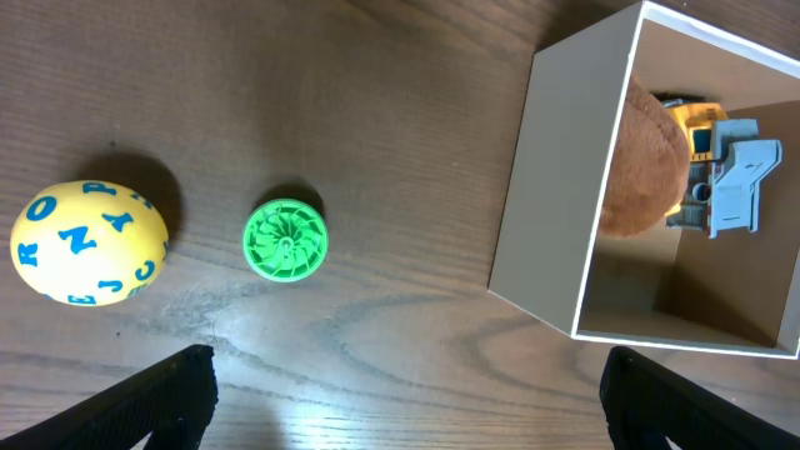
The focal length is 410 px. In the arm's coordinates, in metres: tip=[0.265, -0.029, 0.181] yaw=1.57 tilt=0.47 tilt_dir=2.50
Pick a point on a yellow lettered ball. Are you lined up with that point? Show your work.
Yellow lettered ball: at (90, 245)
Going straight down, the gripper lands at: (323, 257)
Offset right in the image ≈ -0.111 m
Offset up in the image ≈ 0.016 m
Image right, in the arm's axes = (cos(yaw), sin(yaw)) = (cos(1.57), sin(1.57)) = (0.001, 1.000)
Image up, in the arm's axes = (-sin(yaw), cos(yaw)) = (-1.000, 0.001)
Move = offset right * image right + offset up * image up = -0.111 * (0.001, 1.000) + 0.016 * (-1.000, 0.001) = (-0.016, -0.111) m
Goal = tip + move = (0.265, -0.029) + (-0.016, -0.111) = (0.249, -0.140) m
Length of the move = sqrt((-0.016)^2 + (-0.111)^2) = 0.112 m
Lined up (within 0.02 m)? 0.112 >= 0.02, so no
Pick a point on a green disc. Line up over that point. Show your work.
Green disc: at (284, 239)
Going straight down, the gripper lands at: (323, 257)
Offset right in the image ≈ -0.024 m
Offset up in the image ≈ 0.013 m
Image right, in the arm's axes = (cos(yaw), sin(yaw)) = (cos(1.57), sin(1.57)) = (0.001, 1.000)
Image up, in the arm's axes = (-sin(yaw), cos(yaw)) = (-1.000, 0.001)
Move = offset right * image right + offset up * image up = -0.024 * (0.001, 1.000) + 0.013 * (-1.000, 0.001) = (-0.013, -0.024) m
Goal = tip + move = (0.265, -0.029) + (-0.013, -0.024) = (0.252, -0.053) m
Length of the move = sqrt((-0.013)^2 + (-0.024)^2) = 0.027 m
Lined up already (within 0.02 m)? 0.027 >= 0.02, so no
